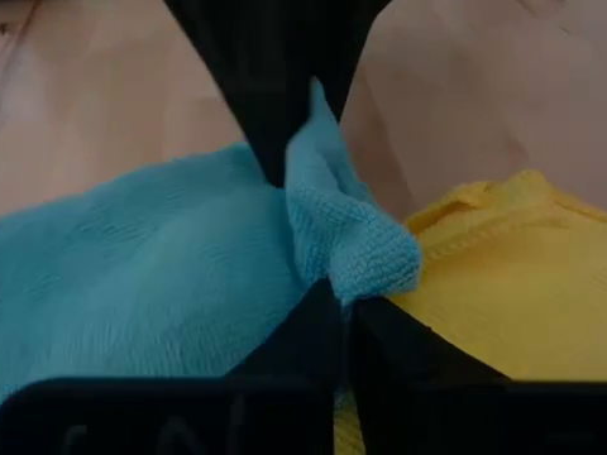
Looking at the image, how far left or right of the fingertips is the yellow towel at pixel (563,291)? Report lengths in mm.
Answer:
Close to 59 mm right.
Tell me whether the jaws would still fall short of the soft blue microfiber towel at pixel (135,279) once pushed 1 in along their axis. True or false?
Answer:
False.
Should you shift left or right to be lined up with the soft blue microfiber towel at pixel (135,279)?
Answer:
Left.
